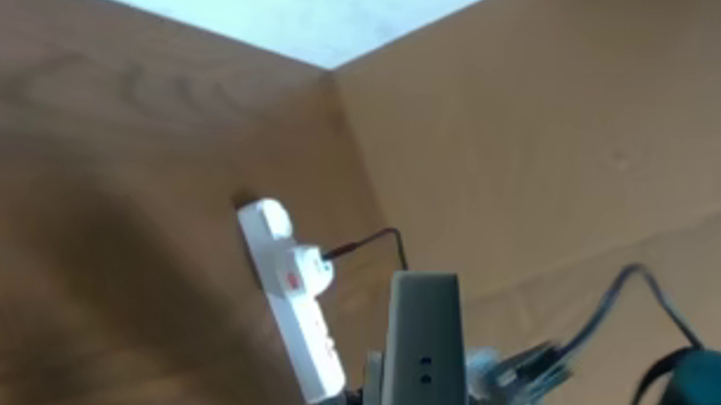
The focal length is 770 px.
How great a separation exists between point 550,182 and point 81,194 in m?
0.703

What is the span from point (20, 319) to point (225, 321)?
22.7 cm

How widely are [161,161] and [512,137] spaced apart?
0.583 meters

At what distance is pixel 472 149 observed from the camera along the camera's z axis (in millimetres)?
1145

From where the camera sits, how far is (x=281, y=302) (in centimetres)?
77.8

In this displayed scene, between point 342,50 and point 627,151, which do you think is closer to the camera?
point 627,151

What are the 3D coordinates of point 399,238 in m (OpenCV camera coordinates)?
(0.063, 0.056, 1.193)

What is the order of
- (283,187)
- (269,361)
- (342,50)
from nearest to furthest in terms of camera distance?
1. (269,361)
2. (283,187)
3. (342,50)

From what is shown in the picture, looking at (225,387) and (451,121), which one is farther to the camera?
(451,121)

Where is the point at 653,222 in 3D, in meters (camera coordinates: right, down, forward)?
(0.414, 0.029, 1.045)

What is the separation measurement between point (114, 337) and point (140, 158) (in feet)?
0.563

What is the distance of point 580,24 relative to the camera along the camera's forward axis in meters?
1.072

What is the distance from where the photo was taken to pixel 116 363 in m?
0.558

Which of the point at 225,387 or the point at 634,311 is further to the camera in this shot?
the point at 634,311

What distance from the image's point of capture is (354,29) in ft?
3.483

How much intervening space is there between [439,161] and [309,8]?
35.2cm

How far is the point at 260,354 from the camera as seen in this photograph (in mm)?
735

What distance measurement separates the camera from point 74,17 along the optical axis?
2.173ft

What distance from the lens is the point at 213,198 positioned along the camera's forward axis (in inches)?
29.85

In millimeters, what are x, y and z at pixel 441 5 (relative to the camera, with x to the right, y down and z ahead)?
(118, -282, 1083)

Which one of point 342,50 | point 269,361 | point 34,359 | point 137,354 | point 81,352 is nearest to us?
point 34,359

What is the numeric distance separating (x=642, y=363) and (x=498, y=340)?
20.9 centimetres

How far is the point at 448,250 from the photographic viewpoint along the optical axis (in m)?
1.163
